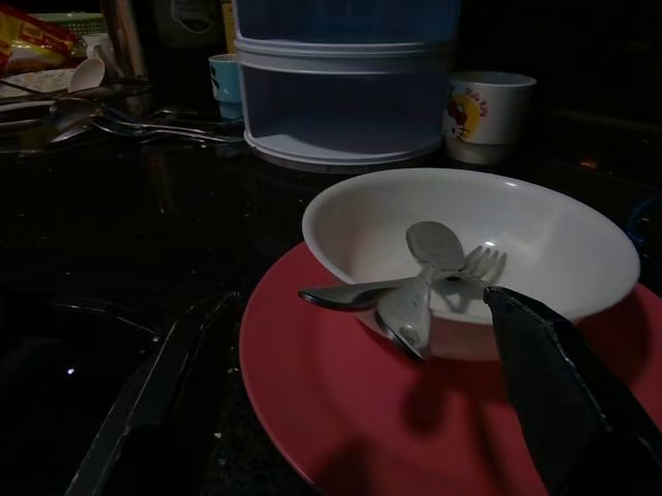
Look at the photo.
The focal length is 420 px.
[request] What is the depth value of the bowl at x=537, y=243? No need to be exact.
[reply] 23 centimetres
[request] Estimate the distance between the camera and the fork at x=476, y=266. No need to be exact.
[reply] 24 centimetres
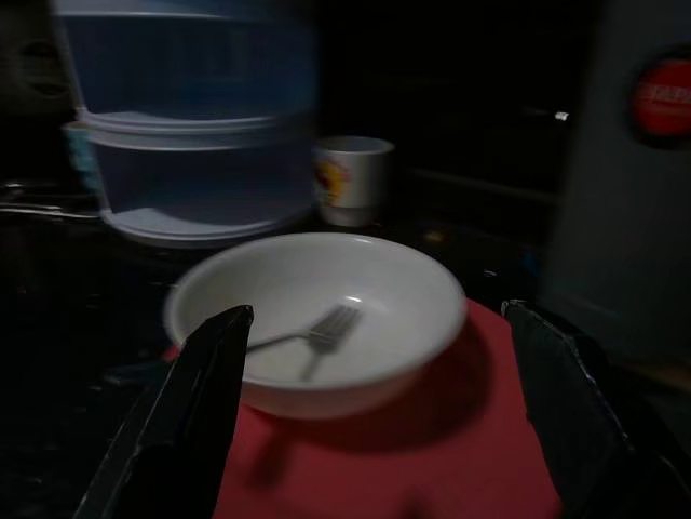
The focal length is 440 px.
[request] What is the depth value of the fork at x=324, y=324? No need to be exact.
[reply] 26 centimetres
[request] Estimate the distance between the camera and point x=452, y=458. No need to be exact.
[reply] 19 centimetres
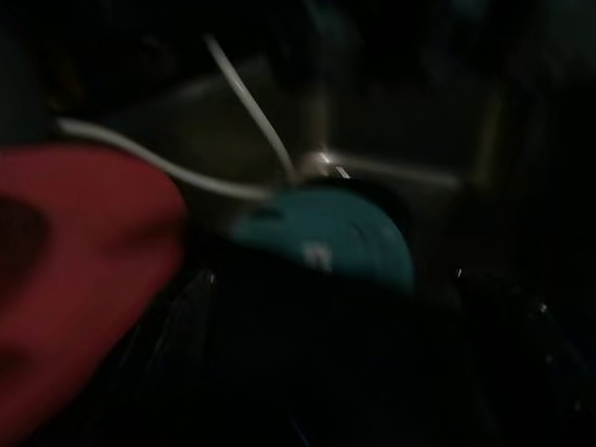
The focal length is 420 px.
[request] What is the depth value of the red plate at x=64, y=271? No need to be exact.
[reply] 16 centimetres
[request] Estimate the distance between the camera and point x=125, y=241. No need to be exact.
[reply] 17 centimetres
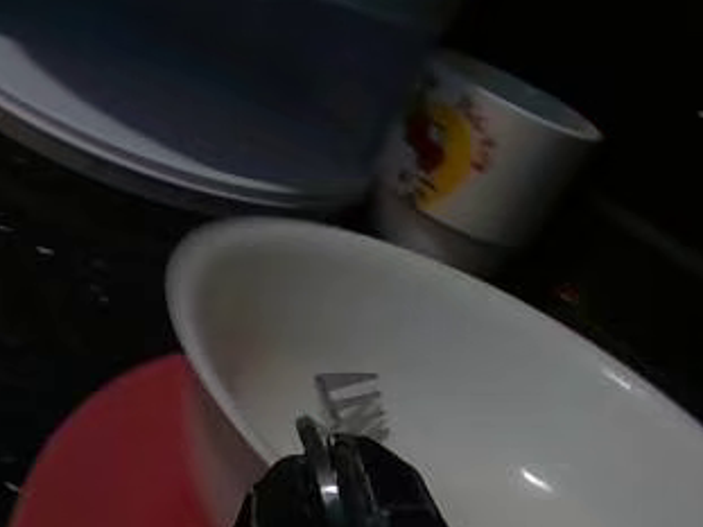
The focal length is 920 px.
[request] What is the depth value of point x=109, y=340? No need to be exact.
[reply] 25 centimetres
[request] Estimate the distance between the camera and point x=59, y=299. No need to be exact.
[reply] 26 centimetres
